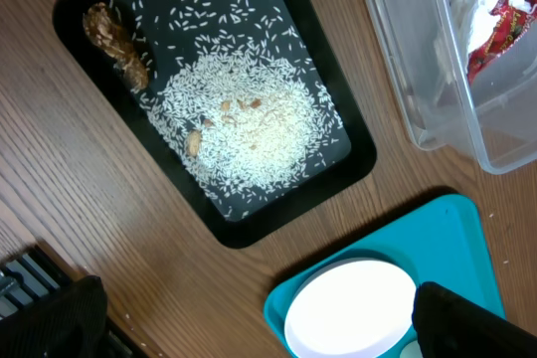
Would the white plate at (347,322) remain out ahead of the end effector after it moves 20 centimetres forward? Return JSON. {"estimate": true}
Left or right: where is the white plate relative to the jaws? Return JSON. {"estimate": "right"}
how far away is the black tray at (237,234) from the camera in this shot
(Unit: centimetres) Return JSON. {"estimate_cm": 37.1}
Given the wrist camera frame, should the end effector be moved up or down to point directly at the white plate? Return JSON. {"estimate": "down"}
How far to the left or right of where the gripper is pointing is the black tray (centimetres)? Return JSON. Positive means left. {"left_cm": 2.8}
